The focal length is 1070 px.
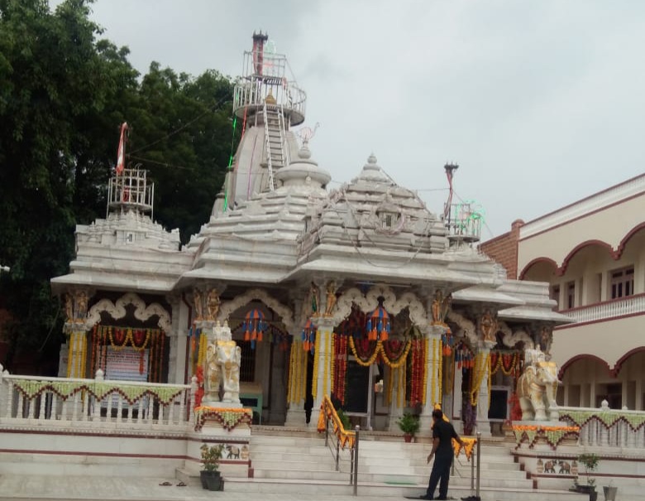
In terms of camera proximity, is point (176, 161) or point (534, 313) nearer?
point (534, 313)

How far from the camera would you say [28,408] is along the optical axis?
18.4 m

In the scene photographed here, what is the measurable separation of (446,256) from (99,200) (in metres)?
20.0

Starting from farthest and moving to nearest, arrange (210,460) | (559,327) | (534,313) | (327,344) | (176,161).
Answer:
(176,161)
(559,327)
(534,313)
(327,344)
(210,460)

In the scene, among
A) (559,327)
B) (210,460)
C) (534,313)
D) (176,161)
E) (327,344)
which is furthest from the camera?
(176,161)

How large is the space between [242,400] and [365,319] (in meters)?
3.28

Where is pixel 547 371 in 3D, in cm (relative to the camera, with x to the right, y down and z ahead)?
(399, 215, 1895)

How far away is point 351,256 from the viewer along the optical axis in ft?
65.4

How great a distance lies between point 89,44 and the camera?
96.9ft

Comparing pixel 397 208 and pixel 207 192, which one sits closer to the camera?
pixel 397 208

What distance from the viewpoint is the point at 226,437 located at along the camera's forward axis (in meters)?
17.5

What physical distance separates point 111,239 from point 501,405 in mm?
12142

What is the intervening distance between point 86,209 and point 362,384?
53.1ft

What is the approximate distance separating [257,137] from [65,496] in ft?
67.7

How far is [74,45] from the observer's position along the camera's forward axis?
2952cm

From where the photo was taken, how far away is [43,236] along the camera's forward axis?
31469mm

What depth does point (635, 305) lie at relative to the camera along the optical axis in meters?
28.7

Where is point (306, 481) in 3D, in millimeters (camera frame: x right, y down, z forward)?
(-253, 3622, 16734)

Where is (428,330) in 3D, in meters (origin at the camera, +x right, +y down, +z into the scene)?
(2.03, 1.53, 20.38)

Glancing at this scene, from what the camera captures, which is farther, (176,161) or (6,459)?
(176,161)

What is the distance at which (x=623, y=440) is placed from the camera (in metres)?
19.8

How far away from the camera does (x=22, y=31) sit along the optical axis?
93.8ft

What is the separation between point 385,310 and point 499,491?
14.6 feet
